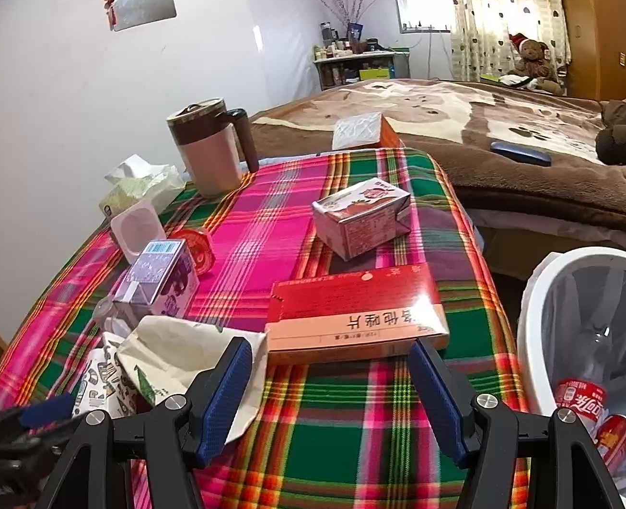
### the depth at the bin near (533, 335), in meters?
0.138m.

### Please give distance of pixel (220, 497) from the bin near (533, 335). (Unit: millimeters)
It's about 200mm.

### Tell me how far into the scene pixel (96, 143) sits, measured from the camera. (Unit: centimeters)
That's 97.5cm.

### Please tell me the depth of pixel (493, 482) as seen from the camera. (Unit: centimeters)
Maybe 3.9cm.

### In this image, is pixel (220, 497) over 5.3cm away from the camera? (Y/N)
Y.

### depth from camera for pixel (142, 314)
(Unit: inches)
It's roughly 6.7in from the lens.

